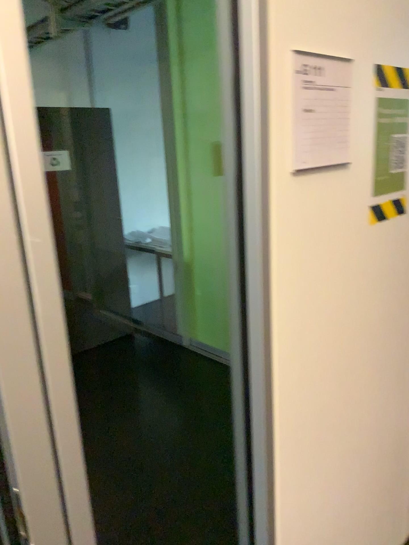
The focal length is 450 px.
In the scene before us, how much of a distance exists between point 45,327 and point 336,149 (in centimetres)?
71

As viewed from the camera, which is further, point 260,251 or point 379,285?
point 379,285

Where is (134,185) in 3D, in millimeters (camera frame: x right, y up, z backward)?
(-684, 802, -4480)

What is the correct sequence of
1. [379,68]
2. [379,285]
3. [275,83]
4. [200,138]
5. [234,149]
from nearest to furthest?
[275,83], [234,149], [379,68], [379,285], [200,138]

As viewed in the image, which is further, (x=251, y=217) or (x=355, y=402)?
(x=355, y=402)

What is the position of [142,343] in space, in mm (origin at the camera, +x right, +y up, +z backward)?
(-514, -644, -3836)

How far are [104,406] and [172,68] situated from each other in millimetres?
2331

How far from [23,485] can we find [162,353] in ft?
10.1

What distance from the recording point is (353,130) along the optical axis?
1.01m

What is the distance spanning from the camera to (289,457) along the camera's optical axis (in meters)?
1.04

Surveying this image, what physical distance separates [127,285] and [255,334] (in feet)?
12.1

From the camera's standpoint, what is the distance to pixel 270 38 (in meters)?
0.78

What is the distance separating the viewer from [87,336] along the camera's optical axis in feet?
12.2

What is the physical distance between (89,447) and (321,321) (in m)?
1.89

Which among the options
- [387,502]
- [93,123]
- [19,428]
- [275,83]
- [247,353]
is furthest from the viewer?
[93,123]

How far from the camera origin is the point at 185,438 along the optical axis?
252cm

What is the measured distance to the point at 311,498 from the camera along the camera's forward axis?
114 centimetres

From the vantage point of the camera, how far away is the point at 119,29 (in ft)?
13.6

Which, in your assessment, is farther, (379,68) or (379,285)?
(379,285)

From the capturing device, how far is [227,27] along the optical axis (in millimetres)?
826

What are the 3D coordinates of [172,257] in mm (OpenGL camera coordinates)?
(-242, 70, -3553)

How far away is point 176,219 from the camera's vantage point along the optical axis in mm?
3441

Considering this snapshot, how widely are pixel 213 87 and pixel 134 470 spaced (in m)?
2.33
